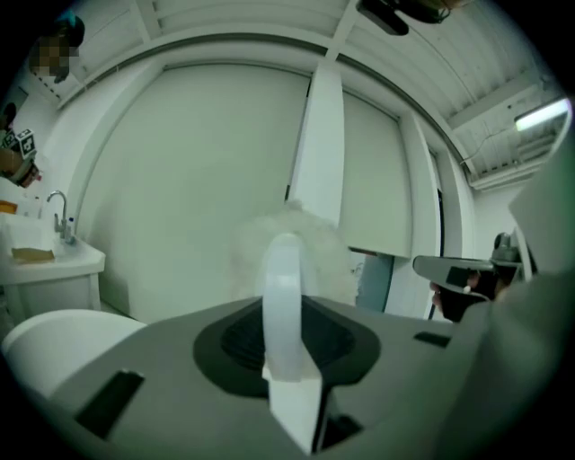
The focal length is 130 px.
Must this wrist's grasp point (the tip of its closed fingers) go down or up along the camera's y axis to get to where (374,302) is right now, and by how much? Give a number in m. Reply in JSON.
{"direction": "down", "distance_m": 0.620}

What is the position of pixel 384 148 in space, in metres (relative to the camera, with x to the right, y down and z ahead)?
(0.783, -0.653, 0.853)

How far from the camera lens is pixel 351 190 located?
2.399ft

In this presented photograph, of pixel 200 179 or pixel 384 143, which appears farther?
pixel 384 143

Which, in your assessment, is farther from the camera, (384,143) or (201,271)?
(384,143)

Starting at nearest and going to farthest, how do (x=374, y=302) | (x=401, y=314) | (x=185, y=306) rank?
(x=185, y=306) → (x=401, y=314) → (x=374, y=302)

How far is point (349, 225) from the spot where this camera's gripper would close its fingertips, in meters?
0.685

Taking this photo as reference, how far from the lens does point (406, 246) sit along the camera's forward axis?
2.601ft

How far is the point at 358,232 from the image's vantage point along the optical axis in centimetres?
71.0

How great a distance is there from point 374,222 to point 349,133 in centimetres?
64.8

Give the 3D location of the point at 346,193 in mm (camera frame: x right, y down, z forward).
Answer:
(334, -205, 721)

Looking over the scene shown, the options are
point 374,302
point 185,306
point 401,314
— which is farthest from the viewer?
point 374,302

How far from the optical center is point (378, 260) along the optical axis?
111.4cm

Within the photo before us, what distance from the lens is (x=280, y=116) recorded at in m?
0.705

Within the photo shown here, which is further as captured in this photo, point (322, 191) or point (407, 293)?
point (407, 293)

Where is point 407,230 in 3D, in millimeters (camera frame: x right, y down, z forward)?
(886, 8, 808)

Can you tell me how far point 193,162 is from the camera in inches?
22.46

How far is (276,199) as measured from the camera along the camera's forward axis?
657 mm

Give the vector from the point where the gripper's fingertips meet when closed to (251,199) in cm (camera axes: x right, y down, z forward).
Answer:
(-18.4, -20.0, 51.8)

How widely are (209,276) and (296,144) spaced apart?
0.835m

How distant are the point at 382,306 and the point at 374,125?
157.1 cm

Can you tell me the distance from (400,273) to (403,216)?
0.451 m

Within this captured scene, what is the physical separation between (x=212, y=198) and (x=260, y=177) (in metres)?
0.257

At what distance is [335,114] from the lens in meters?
0.595

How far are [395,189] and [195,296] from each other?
140.3 cm

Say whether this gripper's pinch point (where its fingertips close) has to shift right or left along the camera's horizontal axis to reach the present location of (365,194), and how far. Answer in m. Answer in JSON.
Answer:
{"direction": "right", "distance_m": 0.467}

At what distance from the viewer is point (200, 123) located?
59.0 cm
